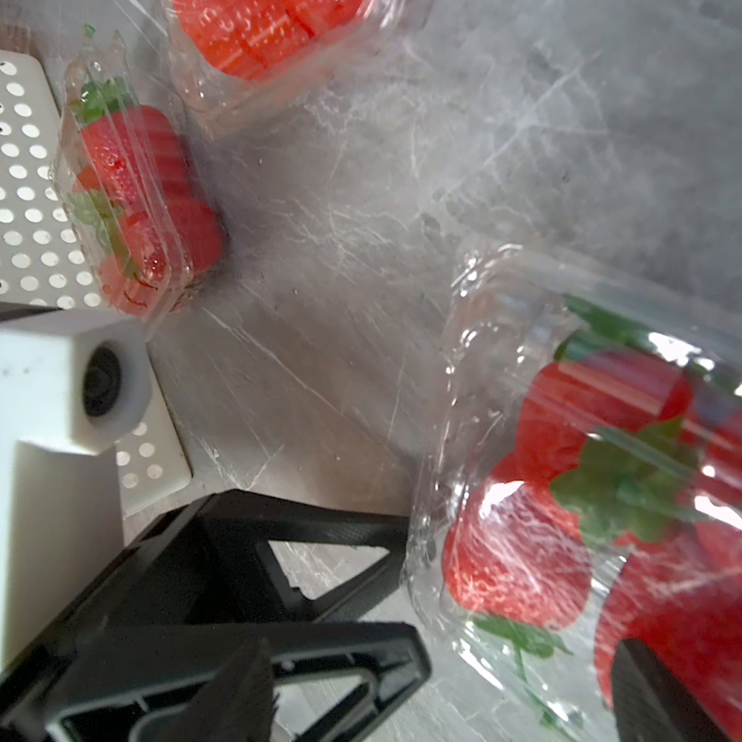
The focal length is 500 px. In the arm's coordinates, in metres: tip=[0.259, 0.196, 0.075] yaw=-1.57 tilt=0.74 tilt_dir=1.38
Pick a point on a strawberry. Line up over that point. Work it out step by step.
Strawberry: pixel (514, 564)
Going straight down, the gripper lands at: (536, 578)
Offset right in the image ≈ -0.006 m
Offset up in the image ≈ 0.000 m
Image right, in the arm's axes = (cos(yaw), sin(yaw)) = (cos(-1.57), sin(-1.57)) = (0.001, -1.000)
Image up, in the arm's axes = (-sin(yaw), cos(yaw)) = (1.000, 0.001)
Move = offset right * image right + offset up * image up = -0.006 * (0.001, -1.000) + 0.000 * (1.000, 0.001) = (0.000, 0.006) m
Goal = tip + move = (0.259, 0.196) + (0.000, 0.006) = (0.259, 0.202) m
Distance to move = sqrt(0.000^2 + 0.006^2) = 0.006 m
Lined up before the move (within 0.02 m)? 0.006 < 0.02, so yes
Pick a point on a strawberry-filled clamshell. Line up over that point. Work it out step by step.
Strawberry-filled clamshell: pixel (668, 490)
Going straight down, the gripper lands at: (536, 578)
Offset right in the image ≈ 0.025 m
Offset up in the image ≈ 0.030 m
Image right, in the arm's axes = (cos(yaw), sin(yaw)) = (cos(-1.57), sin(-1.57)) = (0.001, -1.000)
Image up, in the arm's axes = (-sin(yaw), cos(yaw)) = (1.000, 0.001)
Move = offset right * image right + offset up * image up = 0.025 * (0.001, -1.000) + 0.030 * (1.000, 0.001) = (0.030, -0.025) m
Goal = tip + move = (0.259, 0.196) + (0.030, -0.025) = (0.289, 0.171) m
Distance to move = sqrt(0.030^2 + (-0.025)^2) = 0.039 m
Lined up before the move (within 0.02 m)? 0.039 >= 0.02, so no
